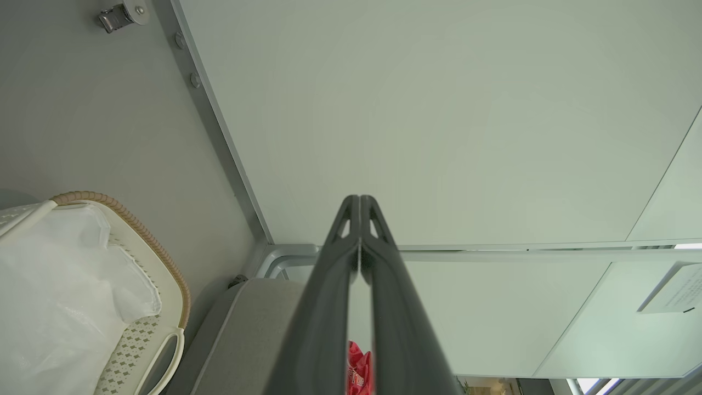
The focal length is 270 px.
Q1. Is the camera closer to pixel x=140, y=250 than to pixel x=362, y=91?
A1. Yes.

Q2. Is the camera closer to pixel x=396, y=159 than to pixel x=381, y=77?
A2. No.

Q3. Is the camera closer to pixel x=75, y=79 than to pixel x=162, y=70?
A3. Yes.

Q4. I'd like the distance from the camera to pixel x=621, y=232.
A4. About 72.5 centimeters.

